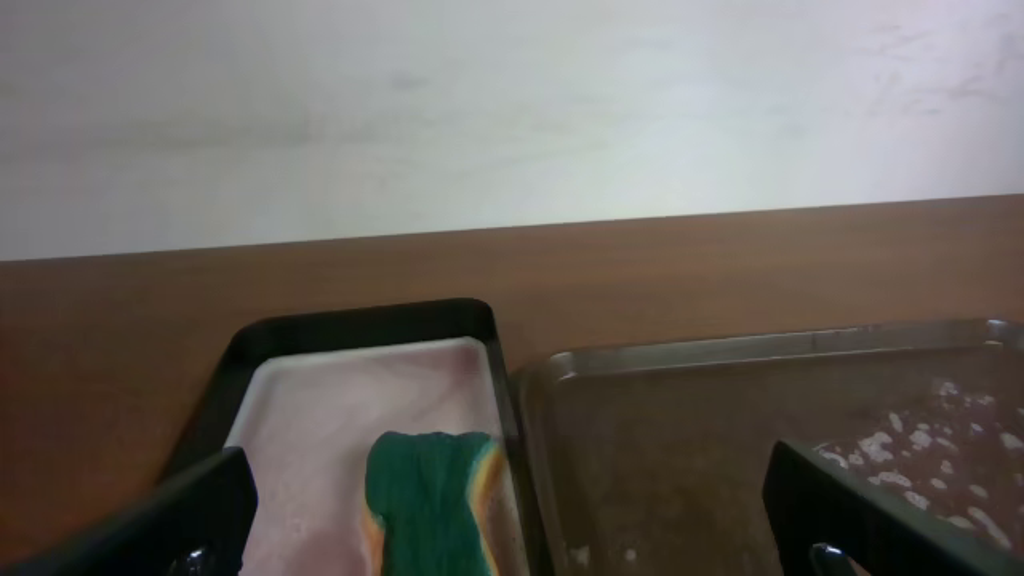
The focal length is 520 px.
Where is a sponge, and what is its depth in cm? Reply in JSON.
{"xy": [432, 471], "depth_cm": 26.4}
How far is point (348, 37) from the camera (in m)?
0.527
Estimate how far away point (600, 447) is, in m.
0.317
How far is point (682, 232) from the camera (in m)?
0.606
